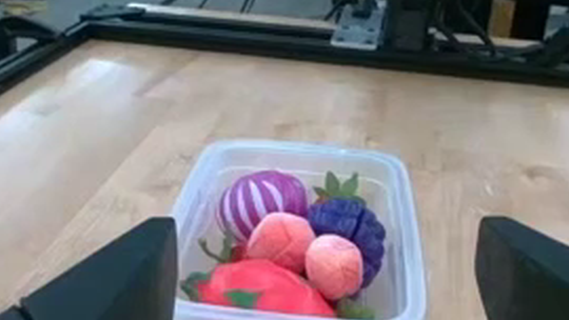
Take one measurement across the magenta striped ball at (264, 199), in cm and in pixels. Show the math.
Physical span ≈ 5.3 cm
Endpoints: (217, 220), (302, 183)
Span in pixels = sqrt((302 - 217)^2 + (220 - 183)^2) = 93 px
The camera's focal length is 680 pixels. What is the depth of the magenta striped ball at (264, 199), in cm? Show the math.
Depth = focal length * physical span / span in pixels = 680 * 5.3 / 93 = 38.8 cm
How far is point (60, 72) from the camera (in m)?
0.679
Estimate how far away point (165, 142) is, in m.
0.539
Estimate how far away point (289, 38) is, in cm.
76.4
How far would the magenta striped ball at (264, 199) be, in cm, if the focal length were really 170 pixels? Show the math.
Depth = focal length * physical span / span in pixels = 170 * 5.3 / 93 = 9.7 cm
